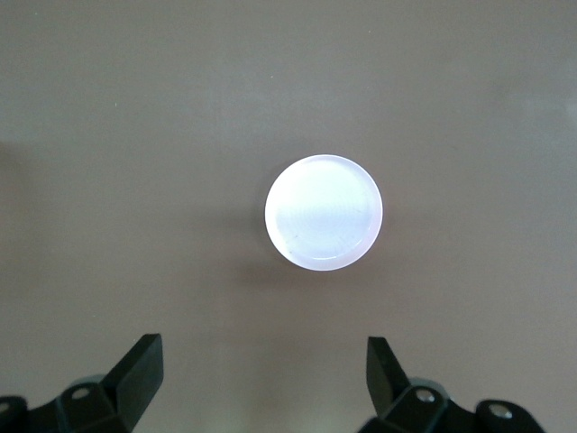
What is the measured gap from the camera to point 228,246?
57.2 centimetres

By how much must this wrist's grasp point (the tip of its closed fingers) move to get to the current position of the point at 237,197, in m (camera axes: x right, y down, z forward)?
(-0.074, -0.093, 0.394)

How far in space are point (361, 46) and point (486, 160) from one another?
0.881 ft

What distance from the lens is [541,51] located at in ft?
1.738

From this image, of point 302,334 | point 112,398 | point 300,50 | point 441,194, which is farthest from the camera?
point 302,334

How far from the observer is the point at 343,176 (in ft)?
1.804

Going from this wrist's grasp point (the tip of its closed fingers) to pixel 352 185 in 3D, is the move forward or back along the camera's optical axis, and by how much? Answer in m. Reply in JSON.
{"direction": "forward", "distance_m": 0.389}

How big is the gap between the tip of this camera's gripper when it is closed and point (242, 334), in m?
0.463

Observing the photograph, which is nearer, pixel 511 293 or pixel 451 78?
pixel 451 78

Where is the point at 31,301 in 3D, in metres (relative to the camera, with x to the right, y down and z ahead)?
(-0.436, 0.141, 0.580)

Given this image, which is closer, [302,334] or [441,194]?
[441,194]

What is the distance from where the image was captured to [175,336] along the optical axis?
1.957 ft

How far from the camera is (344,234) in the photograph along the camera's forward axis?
0.567m

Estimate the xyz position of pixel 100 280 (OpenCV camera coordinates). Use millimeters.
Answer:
(-316, 103, 576)

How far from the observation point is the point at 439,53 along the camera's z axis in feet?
1.729

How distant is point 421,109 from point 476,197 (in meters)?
0.170

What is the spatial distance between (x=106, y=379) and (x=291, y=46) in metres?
0.515

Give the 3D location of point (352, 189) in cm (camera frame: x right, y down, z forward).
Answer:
(9.7, -4.4, 55.5)

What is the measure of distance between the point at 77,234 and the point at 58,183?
0.278ft

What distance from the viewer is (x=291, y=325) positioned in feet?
1.963

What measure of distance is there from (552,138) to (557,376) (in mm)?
424

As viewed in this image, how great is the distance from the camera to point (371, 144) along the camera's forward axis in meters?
0.549

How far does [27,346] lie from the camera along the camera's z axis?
594mm

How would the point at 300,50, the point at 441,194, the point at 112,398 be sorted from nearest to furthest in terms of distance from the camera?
the point at 112,398, the point at 300,50, the point at 441,194

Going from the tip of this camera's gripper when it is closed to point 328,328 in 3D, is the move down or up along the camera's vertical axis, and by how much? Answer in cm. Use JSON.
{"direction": "down", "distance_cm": 13.1}

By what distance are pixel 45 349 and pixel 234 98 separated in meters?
0.534

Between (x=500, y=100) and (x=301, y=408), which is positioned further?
(x=301, y=408)
